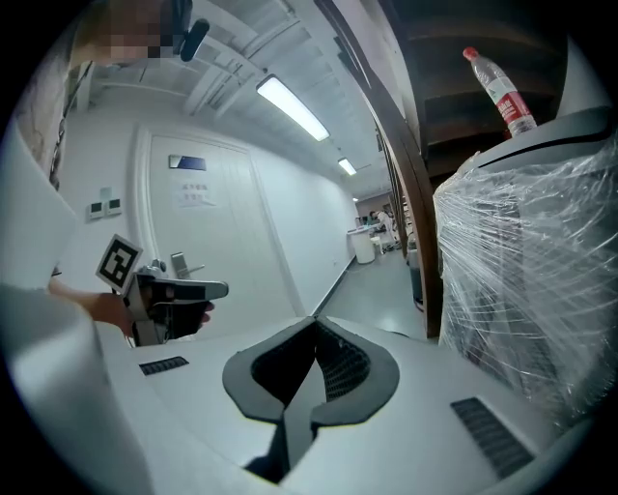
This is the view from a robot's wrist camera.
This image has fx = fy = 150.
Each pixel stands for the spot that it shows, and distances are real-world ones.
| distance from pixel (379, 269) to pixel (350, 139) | 2.5m |
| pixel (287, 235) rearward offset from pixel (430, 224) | 0.9m |
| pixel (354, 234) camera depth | 3.0m |
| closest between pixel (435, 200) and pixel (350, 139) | pixel (435, 200) |
